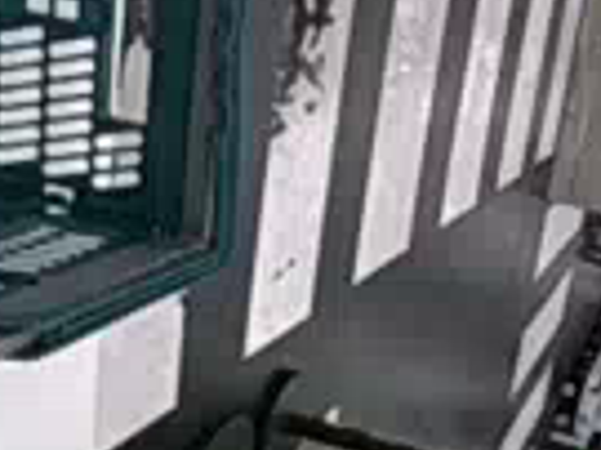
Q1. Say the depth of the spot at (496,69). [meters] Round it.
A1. 4.41 m

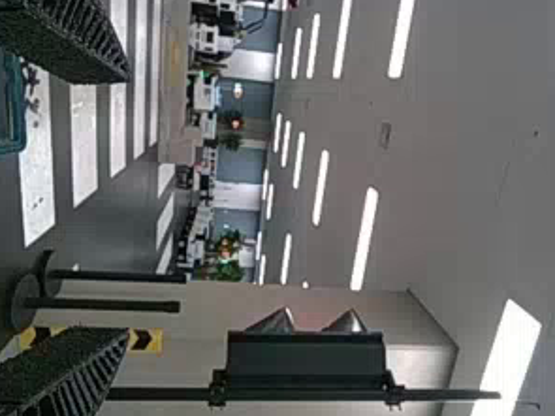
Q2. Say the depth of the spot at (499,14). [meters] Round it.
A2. 2.49 m

